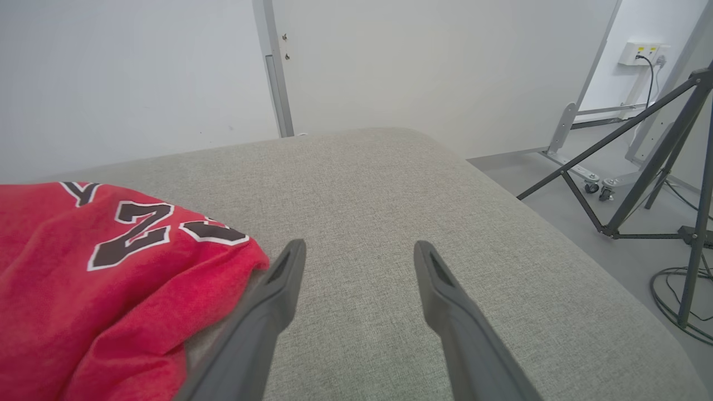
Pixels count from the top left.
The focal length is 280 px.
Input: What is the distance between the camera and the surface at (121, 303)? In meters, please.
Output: 0.137 meters
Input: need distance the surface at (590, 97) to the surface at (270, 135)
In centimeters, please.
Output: 140.2 centimeters
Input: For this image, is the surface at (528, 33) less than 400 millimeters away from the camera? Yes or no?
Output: No
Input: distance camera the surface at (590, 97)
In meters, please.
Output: 1.185 meters
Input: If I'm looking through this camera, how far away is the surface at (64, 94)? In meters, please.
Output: 0.475 meters
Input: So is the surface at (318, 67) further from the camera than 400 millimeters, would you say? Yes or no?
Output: Yes
